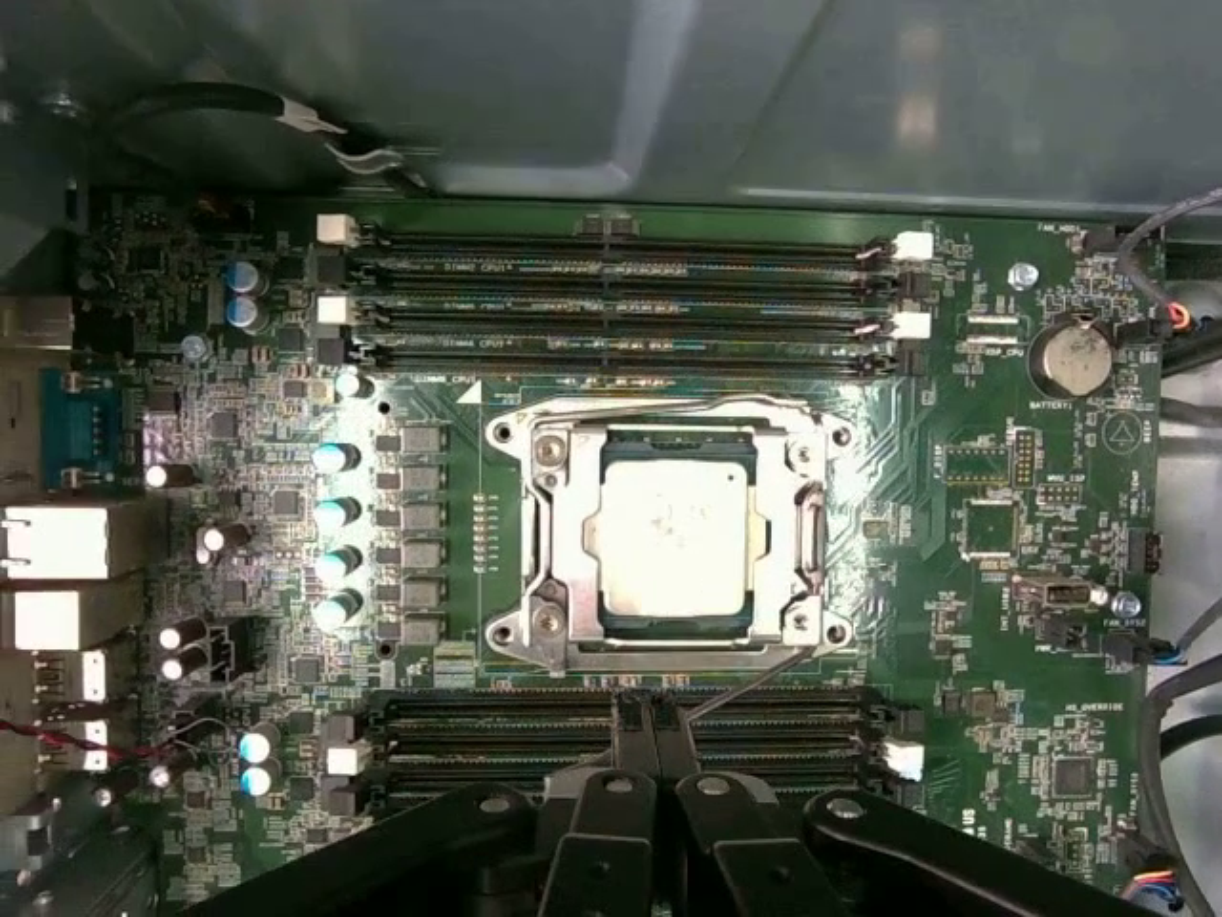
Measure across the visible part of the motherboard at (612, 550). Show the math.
Real size ≈ 28.2 cm
Opposite edges: (169, 546), (1158, 556)
Size in pixels = √((1158 - 169)² + (556 - 546)²) = 989 px
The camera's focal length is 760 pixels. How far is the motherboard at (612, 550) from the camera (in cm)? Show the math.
Depth = focal length × real size / size in pixels = 760 × 28.2 / 989 = 21.7 cm
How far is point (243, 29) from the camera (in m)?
0.134
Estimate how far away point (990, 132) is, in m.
0.165
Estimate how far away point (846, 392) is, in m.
0.216
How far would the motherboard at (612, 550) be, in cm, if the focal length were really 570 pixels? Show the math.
Depth = focal length × real size / size in pixels = 570 × 28.2 / 989 = 16.3 cm
